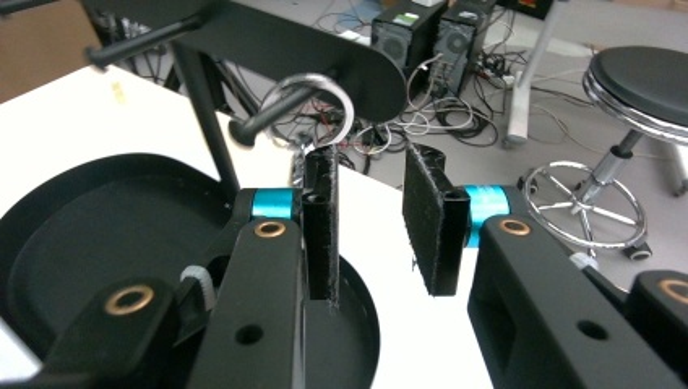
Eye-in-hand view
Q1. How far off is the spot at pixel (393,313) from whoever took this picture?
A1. That's 9.6 in.

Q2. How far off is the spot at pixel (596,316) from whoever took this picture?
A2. That's 2.1 in.

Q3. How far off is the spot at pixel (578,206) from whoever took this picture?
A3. That's 40.3 in.

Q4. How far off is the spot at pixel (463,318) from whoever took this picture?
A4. That's 9.5 in.

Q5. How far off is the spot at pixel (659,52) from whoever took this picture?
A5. That's 29.9 in.

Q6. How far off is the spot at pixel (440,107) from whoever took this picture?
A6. That's 59.2 in.

